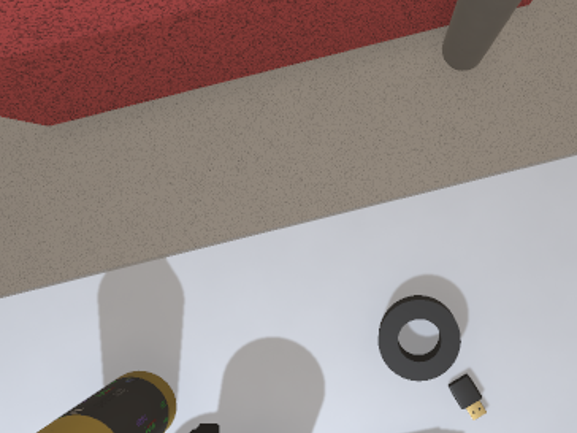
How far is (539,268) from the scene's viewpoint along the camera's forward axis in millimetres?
402

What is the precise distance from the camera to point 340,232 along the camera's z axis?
1.406 feet

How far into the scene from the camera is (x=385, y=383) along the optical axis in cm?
42.6

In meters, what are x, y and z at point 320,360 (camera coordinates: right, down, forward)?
(0.026, 0.112, 0.435)

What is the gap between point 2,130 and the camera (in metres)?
1.354

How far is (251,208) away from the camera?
1264mm

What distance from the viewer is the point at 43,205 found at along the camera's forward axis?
1.345m

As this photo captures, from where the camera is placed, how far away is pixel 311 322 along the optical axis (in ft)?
1.427

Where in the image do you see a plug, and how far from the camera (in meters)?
(468, 395), 0.408 meters

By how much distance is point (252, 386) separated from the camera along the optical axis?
44.5cm
